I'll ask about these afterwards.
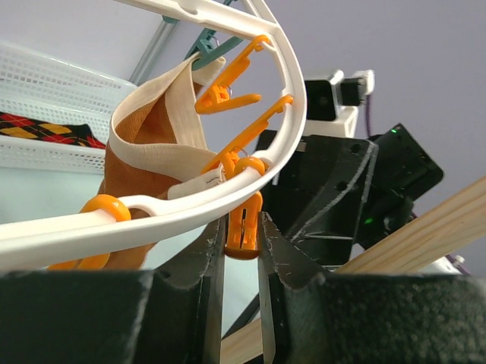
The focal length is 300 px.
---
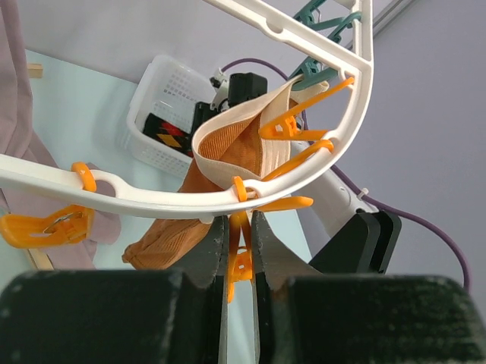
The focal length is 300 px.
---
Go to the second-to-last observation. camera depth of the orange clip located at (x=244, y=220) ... 5.5 inches
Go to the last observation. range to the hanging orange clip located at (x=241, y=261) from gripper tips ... 0.8 inches
